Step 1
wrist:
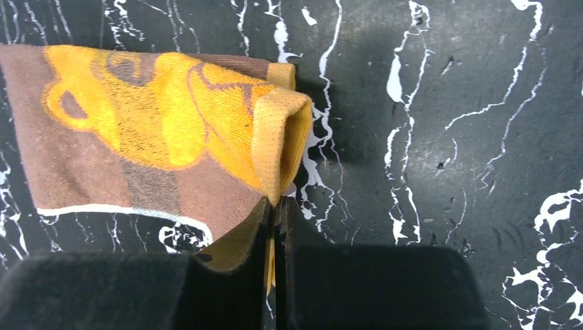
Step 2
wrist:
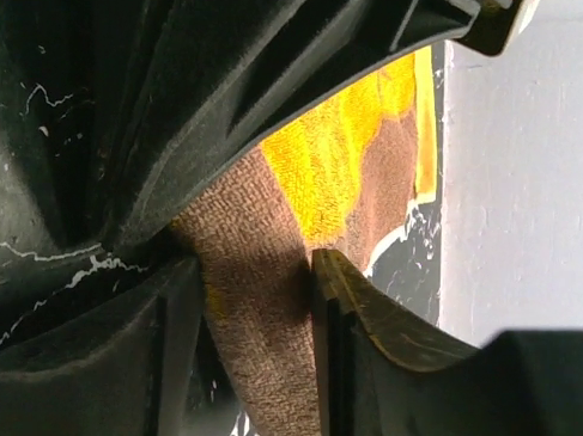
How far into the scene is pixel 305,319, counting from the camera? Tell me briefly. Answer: Pixel 305,319 sits about 15.3 cm away.
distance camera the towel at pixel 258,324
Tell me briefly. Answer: That's 14.8 cm.
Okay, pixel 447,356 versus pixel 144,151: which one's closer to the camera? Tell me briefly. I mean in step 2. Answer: Pixel 447,356 is closest.
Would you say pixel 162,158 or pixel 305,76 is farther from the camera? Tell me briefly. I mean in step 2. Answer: Pixel 305,76 sits farther back.
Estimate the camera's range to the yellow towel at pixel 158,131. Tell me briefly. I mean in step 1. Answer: Depth: 20.9 cm.
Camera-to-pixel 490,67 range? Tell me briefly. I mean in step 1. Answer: That's 16.2 cm.
